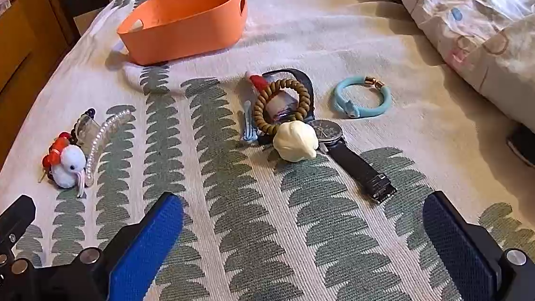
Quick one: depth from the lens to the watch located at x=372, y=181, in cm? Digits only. 22.0
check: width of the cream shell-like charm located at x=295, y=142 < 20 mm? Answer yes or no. No.
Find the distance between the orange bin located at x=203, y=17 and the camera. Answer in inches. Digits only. 13.9
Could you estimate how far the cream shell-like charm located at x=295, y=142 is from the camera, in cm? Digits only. 22.5
